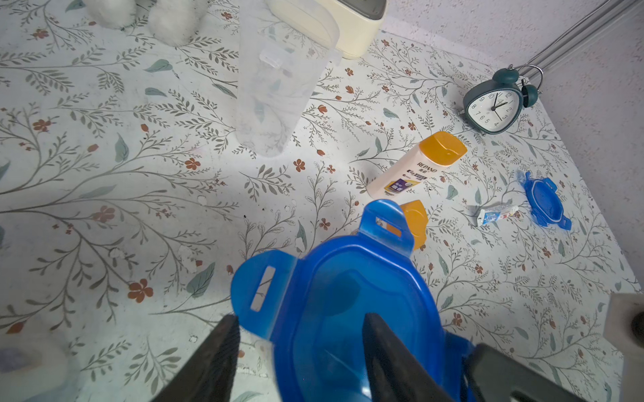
(1) How long is the white bottle @ column 434, row 154 from one end to the other? [millimetres] No need to be exact.
Solution: Around 116 mm long.
(2) To pick up the white bottle @ column 434, row 154, how wide is it across? [millimetres] No need to be exact.
Solution: Probably around 35 mm.
(3) Estimate the distance from the camera to the blue lid @ column 542, row 196. [millimetres] No need to be exact.
Solution: Somewhere near 435 mm.
